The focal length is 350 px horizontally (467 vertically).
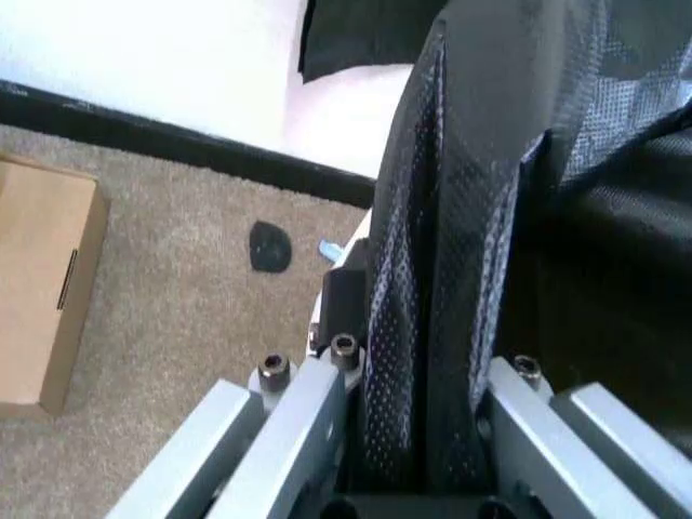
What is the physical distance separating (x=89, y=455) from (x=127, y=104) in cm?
29.5

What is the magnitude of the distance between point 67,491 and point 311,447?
0.38 m

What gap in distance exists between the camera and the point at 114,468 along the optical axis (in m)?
0.34

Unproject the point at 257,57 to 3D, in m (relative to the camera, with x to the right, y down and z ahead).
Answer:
(-0.096, -0.170, 0.390)

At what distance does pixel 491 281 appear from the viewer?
0.243ft

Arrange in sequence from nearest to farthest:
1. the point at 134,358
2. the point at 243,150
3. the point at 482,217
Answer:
the point at 482,217
the point at 134,358
the point at 243,150

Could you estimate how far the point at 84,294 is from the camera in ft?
1.23

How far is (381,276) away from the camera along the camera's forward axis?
0.274 ft

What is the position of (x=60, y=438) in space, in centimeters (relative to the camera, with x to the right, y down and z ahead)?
(-27.5, 12.9, 33.6)

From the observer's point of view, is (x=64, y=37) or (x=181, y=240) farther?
(x=181, y=240)

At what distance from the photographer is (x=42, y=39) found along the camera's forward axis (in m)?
0.35

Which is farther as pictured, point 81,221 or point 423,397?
point 81,221

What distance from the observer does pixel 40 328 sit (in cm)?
31.4

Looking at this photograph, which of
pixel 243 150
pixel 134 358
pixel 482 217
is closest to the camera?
pixel 482 217

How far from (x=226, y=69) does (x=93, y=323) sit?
0.849ft

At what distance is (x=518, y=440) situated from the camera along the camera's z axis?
0.07 metres

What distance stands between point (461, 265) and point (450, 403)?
23mm

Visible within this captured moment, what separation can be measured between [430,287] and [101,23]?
0.42 m

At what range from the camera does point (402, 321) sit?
3.18 inches

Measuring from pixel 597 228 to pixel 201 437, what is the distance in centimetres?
10.6

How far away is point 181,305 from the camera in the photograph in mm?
425

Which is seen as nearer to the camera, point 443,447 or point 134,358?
point 443,447

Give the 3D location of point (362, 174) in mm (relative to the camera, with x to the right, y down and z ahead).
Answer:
(30, -101, 543)
